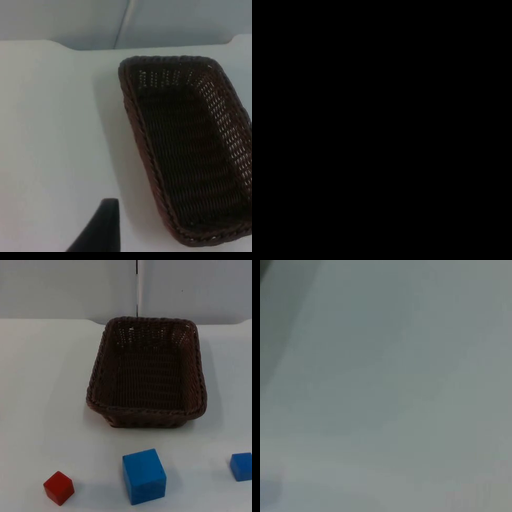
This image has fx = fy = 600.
closer to camera (the spot at pixel x=265, y=266 vs the spot at pixel x=419, y=425):
The spot at pixel x=419, y=425.
depth of the spot at pixel x=388, y=429:
494 mm.
the spot at pixel x=265, y=266 ↔ the spot at pixel x=340, y=386 distance:
189 mm.
estimated 3D distance, the spot at pixel x=484, y=427 to the spot at pixel x=374, y=443:
92 mm.
straight-line distance the spot at pixel x=380, y=414 to the spot at pixel x=388, y=429:
18 mm.
the spot at pixel x=380, y=414 camera range:
506 mm.
